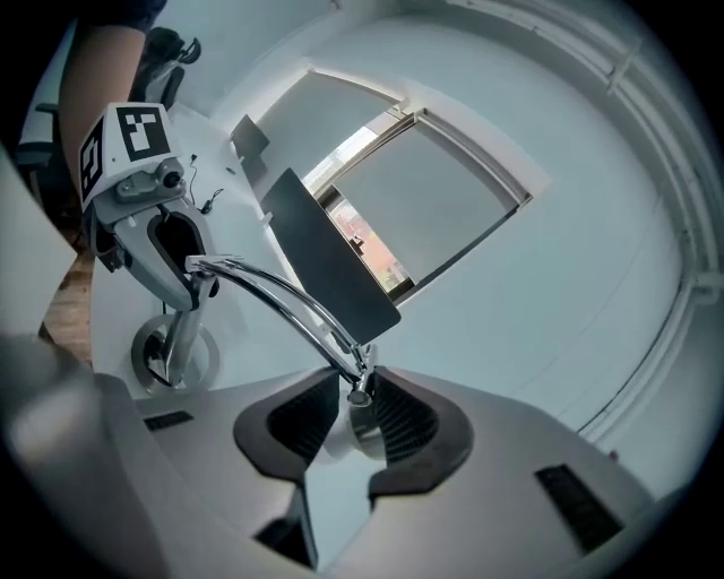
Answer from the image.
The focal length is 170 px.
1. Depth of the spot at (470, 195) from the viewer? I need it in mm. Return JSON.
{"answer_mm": 644}
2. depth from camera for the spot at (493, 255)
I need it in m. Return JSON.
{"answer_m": 0.462}
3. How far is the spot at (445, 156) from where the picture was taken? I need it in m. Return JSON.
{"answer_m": 0.667}
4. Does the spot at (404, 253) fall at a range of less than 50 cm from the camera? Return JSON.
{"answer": false}
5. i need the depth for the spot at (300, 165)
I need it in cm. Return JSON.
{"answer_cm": 87.4}
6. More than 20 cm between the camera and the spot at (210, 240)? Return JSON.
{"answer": true}
